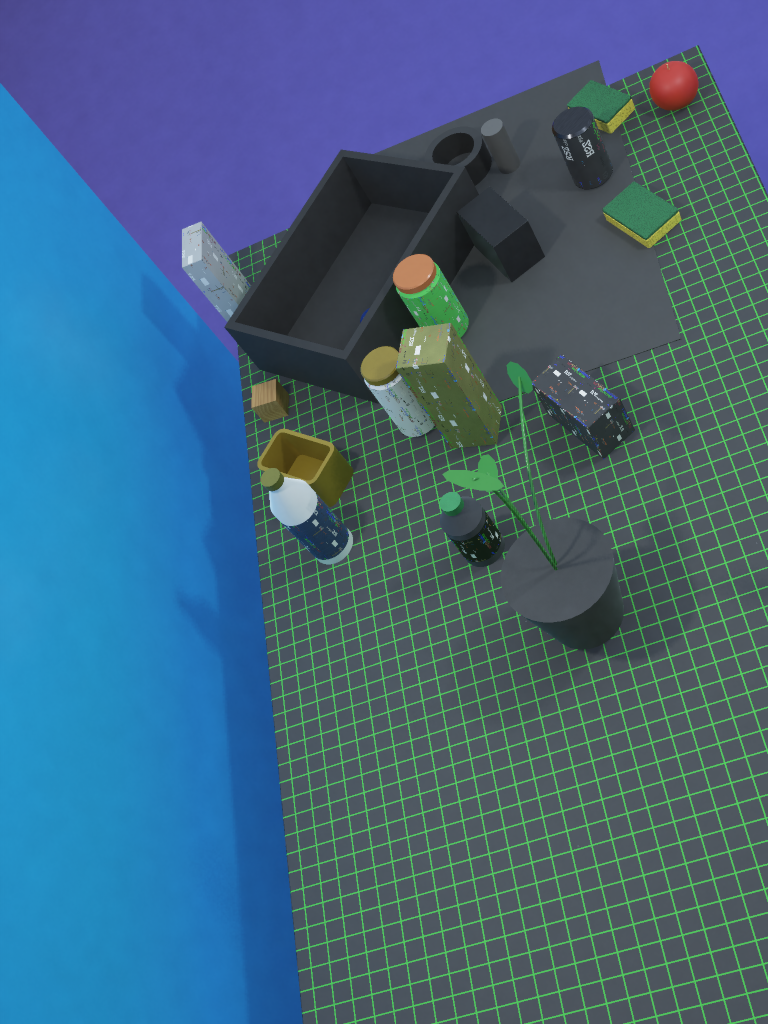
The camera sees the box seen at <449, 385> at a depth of 178 cm.
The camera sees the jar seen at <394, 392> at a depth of 187 cm.
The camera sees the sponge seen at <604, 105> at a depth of 211 cm.
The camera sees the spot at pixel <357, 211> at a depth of 225 cm.
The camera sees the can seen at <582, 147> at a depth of 200 cm.
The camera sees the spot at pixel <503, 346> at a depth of 199 cm.
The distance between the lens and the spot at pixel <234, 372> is 258 cm.
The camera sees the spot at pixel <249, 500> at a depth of 241 cm.
